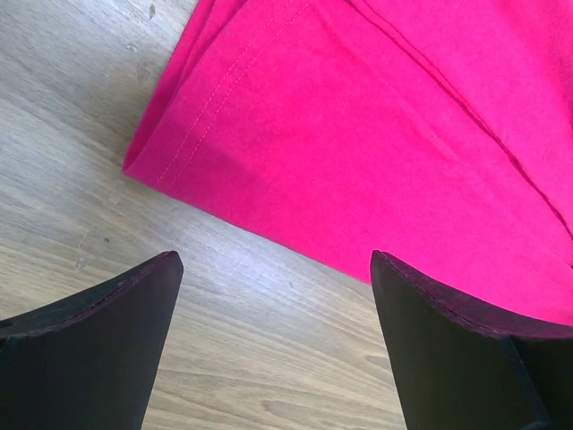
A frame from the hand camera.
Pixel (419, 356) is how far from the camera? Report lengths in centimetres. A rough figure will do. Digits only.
10

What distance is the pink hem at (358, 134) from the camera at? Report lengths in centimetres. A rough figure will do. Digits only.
21

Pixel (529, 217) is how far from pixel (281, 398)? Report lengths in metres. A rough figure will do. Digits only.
0.26

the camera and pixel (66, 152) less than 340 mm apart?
Yes

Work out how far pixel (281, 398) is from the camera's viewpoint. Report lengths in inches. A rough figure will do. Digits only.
11

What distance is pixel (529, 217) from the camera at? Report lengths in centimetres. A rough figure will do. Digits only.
31

